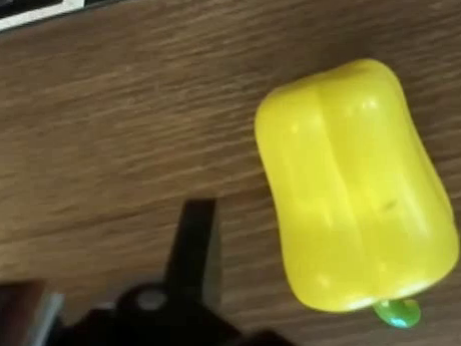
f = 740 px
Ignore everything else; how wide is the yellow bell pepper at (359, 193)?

Approx. 39 mm.

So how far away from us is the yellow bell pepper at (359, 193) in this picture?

Approx. 163 mm.

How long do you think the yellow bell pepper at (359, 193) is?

Approx. 66 mm.

